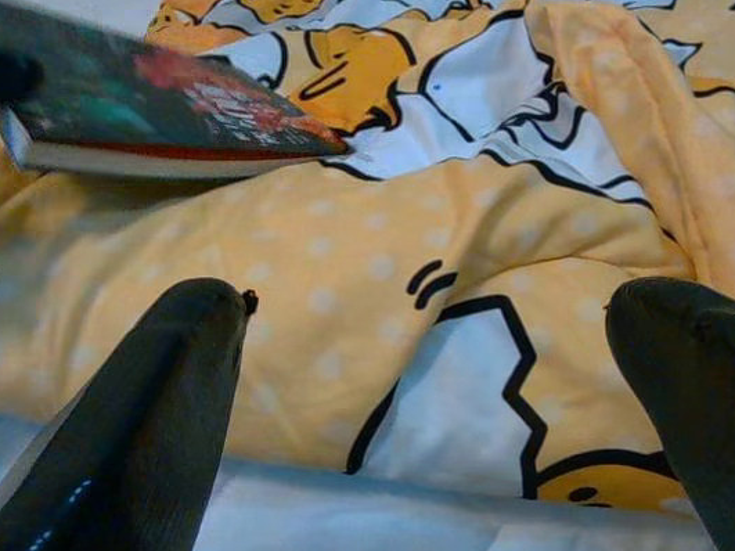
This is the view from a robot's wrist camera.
What depth would a depth sensor at the camera report for pixel 544,546? Answer: 23.2 centimetres.
quick check: pixel 500,215 or pixel 4,205 closer to cam? Answer: Pixel 500,215.
How far away from the viewer does pixel 389,497 sit? Answer: 23.1 centimetres.
Compute the depth of pixel 498,323 in camera coordinates. Answer: 22.5 centimetres.
What's the distance to pixel 314,62 from the camera position? Answer: 45.0 centimetres.
So how far away from us is pixel 384,543 in this picture? Answer: 23.0 centimetres.
